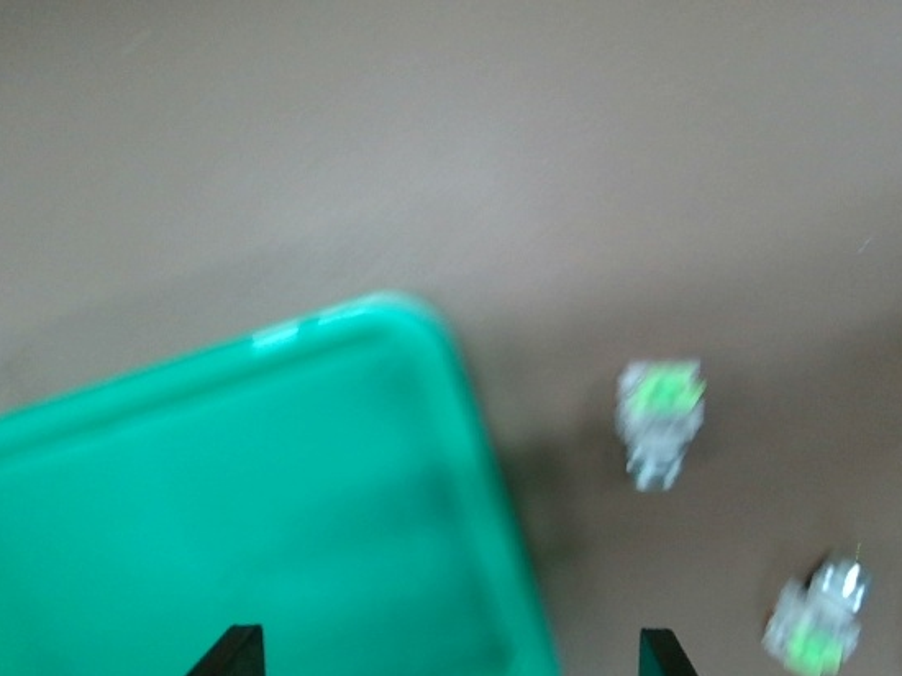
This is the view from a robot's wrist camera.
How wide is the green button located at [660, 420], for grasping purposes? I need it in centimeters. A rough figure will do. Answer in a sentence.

To grasp the green button located at [660, 420], the gripper must open about 5 cm.

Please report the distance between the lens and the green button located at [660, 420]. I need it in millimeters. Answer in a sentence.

The distance between the lens and the green button located at [660, 420] is 345 mm.

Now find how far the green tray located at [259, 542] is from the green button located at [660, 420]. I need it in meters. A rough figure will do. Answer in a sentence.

The distance separating the green button located at [660, 420] and the green tray located at [259, 542] is roughly 0.24 m.

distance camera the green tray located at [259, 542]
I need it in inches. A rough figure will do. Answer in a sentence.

Looking through the camera, the green tray located at [259, 542] is about 15 in away.

